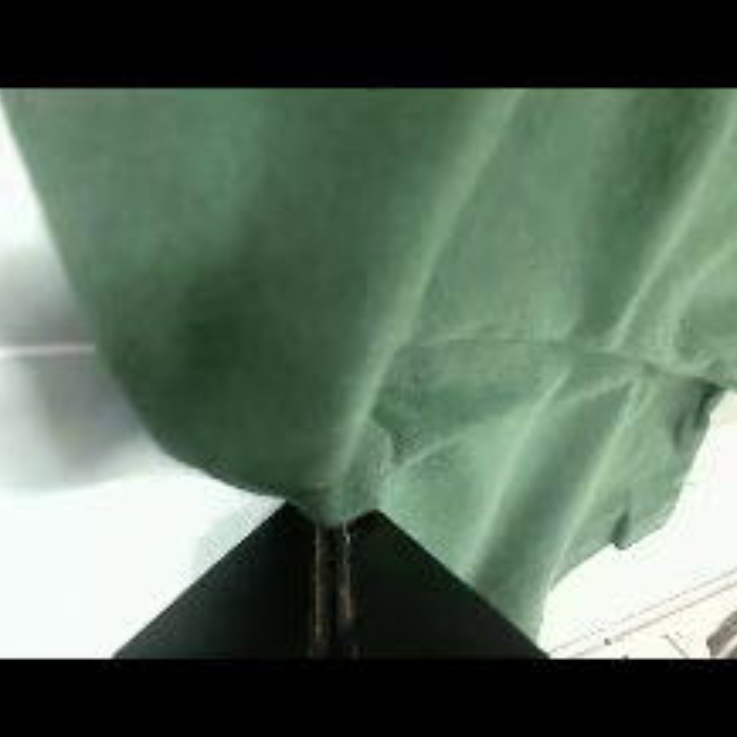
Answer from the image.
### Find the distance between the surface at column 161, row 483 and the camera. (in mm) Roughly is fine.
154 mm

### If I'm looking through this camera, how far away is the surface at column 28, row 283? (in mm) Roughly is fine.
113 mm

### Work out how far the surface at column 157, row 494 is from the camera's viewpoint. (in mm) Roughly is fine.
155 mm

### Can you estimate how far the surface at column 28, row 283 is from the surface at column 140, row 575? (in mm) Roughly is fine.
79 mm

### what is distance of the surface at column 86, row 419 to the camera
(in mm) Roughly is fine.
134 mm

